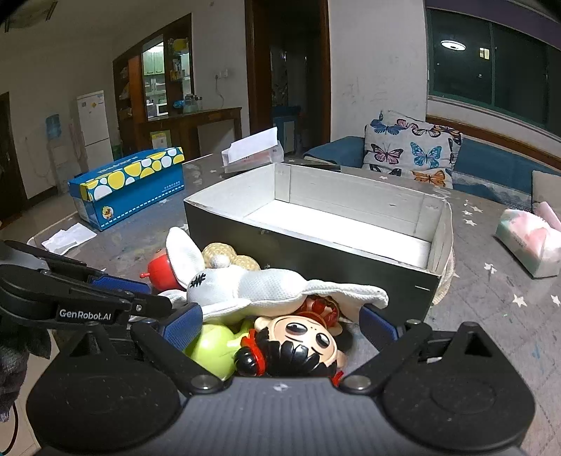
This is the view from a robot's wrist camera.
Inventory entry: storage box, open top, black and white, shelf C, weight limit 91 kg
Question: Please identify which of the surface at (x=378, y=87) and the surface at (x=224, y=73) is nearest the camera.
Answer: The surface at (x=378, y=87)

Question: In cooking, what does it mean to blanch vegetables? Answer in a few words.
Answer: Boil briefly, then cool in ice water

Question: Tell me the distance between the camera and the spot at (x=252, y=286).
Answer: 17.6cm

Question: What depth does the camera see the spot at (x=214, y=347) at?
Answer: 15.6cm

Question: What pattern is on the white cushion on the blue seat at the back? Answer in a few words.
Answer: Colourful butterflies

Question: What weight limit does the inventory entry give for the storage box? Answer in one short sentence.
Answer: The entry gives a weight limit of 91 kg.

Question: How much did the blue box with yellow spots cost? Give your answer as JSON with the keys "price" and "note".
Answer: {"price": null, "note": "The photo can't show what the box cost."}

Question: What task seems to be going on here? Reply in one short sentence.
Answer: The gripper seems to be picking up or sorting the soft, colourful items beside the open box.

